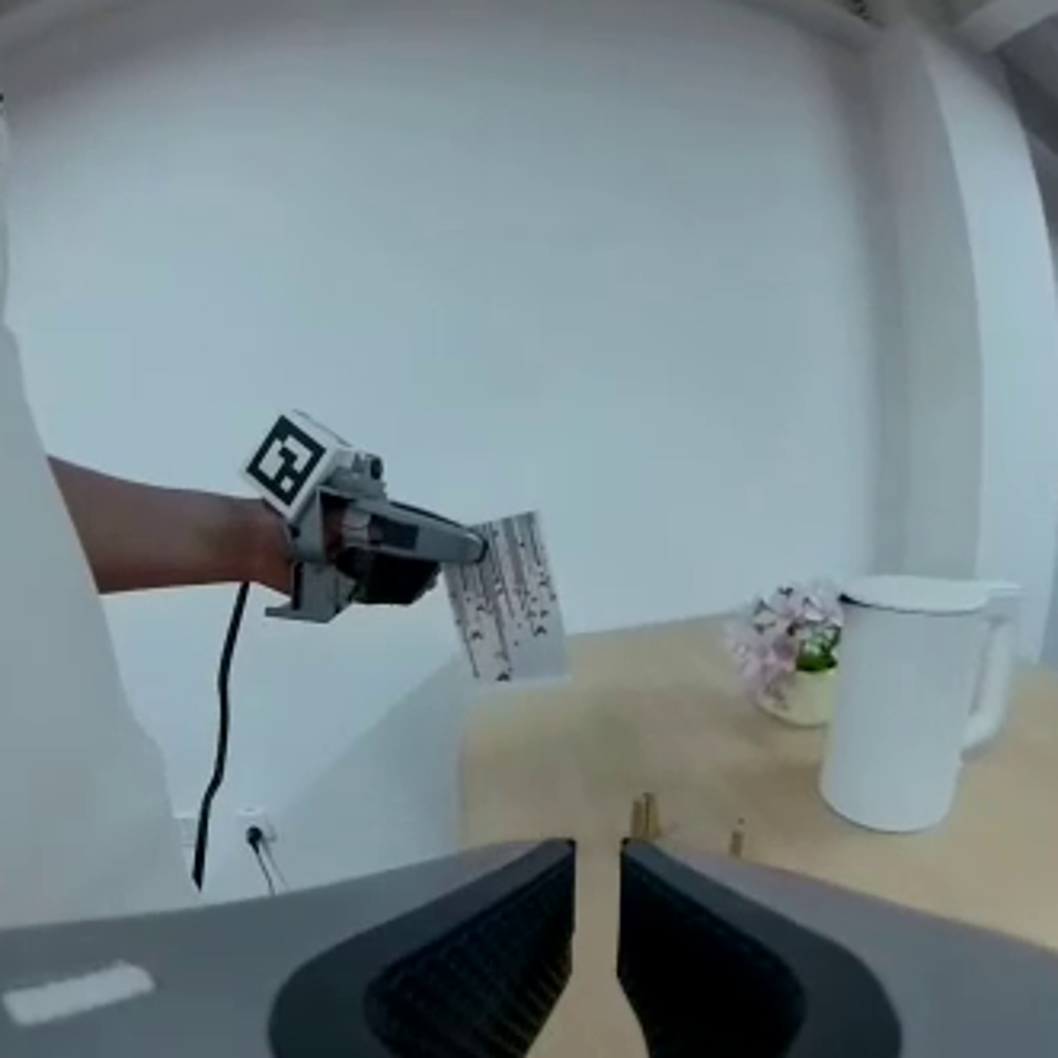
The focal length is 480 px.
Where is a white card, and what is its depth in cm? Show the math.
Location: (509, 615)
Edge pixels: (486, 526), (524, 678)
Size in pixels = √((524 - 486)² + (678 - 526)²) = 157 px
True size ≈ 12.3 cm
Distance = focal length × true size / size in pixels = 480 × 12.3 / 157 = 37.6 cm
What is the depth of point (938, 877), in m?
0.334
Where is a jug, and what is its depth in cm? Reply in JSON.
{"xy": [928, 650], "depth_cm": 36.0}
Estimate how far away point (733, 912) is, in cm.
7.3
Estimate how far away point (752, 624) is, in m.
0.600
